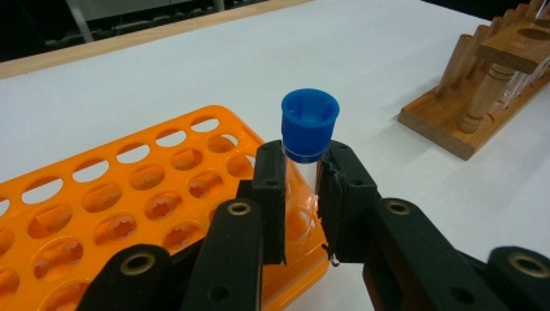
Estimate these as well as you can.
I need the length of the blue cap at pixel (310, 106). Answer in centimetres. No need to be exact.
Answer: 2 cm.
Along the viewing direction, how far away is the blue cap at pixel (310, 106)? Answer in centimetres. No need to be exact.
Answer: 7 cm.
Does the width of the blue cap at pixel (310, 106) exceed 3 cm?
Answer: No.
